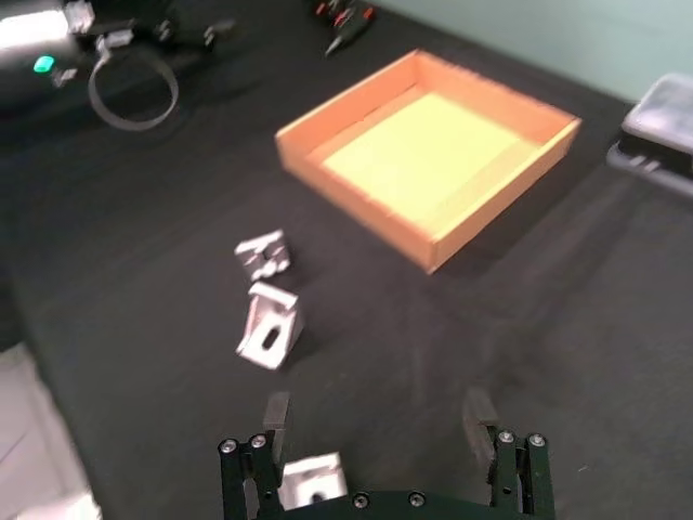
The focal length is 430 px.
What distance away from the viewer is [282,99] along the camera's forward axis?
1.694 feet

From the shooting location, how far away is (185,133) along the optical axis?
0.488 meters

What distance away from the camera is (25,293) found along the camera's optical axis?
0.371 meters

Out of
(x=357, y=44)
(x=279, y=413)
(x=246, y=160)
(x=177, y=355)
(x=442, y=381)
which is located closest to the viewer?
(x=279, y=413)

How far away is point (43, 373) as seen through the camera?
1.068 feet

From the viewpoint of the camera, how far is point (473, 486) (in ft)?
0.844

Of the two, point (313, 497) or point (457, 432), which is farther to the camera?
point (457, 432)

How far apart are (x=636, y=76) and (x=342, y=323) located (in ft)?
2.264

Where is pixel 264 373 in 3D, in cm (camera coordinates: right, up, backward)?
(-5.9, -8.2, -31.0)

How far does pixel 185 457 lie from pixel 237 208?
8.77 inches

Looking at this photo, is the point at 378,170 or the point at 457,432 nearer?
the point at 457,432

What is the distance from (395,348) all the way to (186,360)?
15.7 centimetres

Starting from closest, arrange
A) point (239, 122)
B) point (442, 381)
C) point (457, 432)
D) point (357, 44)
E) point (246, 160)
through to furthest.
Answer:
point (457, 432)
point (442, 381)
point (246, 160)
point (239, 122)
point (357, 44)

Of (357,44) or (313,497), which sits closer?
(313,497)

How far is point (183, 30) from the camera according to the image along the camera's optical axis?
1.401 feet

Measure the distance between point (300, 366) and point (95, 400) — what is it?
0.494ft

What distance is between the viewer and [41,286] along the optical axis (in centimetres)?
37.3

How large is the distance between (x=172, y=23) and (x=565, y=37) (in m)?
0.657

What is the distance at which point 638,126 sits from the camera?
372 mm

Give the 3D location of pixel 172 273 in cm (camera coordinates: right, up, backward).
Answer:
(-15.0, -1.1, -36.9)

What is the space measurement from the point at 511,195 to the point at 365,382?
0.687 feet

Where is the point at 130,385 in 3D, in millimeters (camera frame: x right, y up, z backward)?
(-158, -91, -312)

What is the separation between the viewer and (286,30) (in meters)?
0.619
